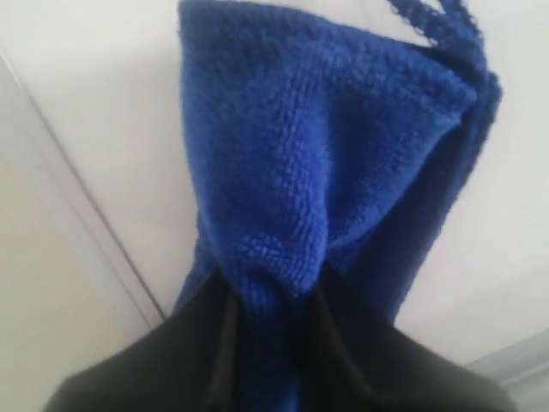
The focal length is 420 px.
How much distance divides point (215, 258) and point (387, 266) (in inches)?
2.14

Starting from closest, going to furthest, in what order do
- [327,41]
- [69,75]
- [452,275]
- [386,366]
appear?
[386,366] → [327,41] → [69,75] → [452,275]

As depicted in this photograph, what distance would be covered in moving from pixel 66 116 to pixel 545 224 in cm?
14.9

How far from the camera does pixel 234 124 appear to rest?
0.095 m

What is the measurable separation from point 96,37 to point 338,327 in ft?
0.308

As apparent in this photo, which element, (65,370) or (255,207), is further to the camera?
(65,370)

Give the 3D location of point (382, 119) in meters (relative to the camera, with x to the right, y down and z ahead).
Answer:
(0.026, -0.016, 0.102)

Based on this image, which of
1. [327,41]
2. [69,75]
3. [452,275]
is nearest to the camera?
[327,41]

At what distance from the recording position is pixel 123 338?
0.141m

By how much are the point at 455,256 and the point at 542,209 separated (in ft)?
0.101

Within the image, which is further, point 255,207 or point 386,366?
point 255,207

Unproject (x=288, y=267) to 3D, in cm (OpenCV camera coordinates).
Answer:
(0.4, 1.9, 9.9)

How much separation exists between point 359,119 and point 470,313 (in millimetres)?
88

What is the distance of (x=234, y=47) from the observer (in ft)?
0.301

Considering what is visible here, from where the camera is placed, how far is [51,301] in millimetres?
136

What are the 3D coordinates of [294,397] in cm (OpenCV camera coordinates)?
(0.6, 5.5, 11.2)

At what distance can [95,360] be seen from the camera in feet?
0.473

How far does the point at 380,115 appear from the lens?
101 mm

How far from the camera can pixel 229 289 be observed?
90 mm

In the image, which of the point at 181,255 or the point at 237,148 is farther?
the point at 181,255

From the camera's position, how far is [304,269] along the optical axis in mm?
98

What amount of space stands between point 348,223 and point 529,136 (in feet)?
0.216

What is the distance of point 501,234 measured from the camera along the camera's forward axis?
0.138 metres
